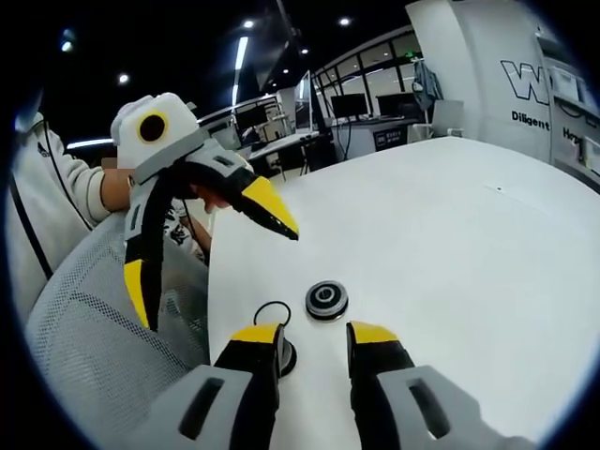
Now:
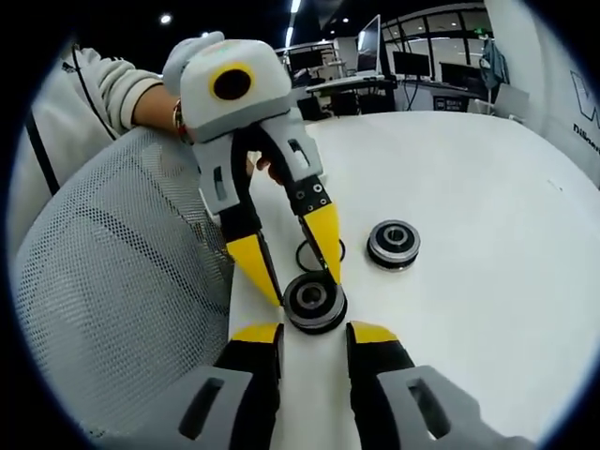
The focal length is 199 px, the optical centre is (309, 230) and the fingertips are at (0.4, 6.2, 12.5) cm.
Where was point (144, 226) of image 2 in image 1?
[132, 310]
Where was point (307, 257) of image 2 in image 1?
[263, 321]
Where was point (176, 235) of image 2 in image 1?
[158, 315]
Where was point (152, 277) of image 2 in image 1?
[145, 351]
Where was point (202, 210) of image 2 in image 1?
[174, 290]
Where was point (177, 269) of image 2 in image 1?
[163, 343]
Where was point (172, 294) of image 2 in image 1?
[163, 364]
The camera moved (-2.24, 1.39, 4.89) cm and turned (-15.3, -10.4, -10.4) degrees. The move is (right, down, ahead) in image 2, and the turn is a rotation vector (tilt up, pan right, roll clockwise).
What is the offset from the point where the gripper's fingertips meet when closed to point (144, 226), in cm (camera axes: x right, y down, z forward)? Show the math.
In image 1: (132, 310)
Lens distortion: too large to triangulate
Depth ~ 14.9 cm
Right of the camera ~ -16.5 cm
Down from the camera ~ -0.4 cm
Offset = (right, down, depth) - fingertips = (-16.5, -0.4, 14.9) - (0.4, 6.2, 12.5) = (-16.9, -6.6, 2.4) cm
Between the fingers? no
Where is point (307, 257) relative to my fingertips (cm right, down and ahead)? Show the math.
In image 1: (263, 321)
Lens distortion: too large to triangulate
Depth ~ 17.5 cm
Right of the camera = (x - centre x) * depth / focal length = (307 - 309) * 17.5 / 199 = -0.2 cm
Down from the camera = (y - centre y) * depth / focal length = (257 - 230) * 17.5 / 199 = 2.4 cm
Offset = (right, down, depth) - fingertips = (-0.2, 2.4, 17.5) - (0.4, 6.2, 12.5) = (-0.6, -3.8, 5.0) cm
Between the fingers? no
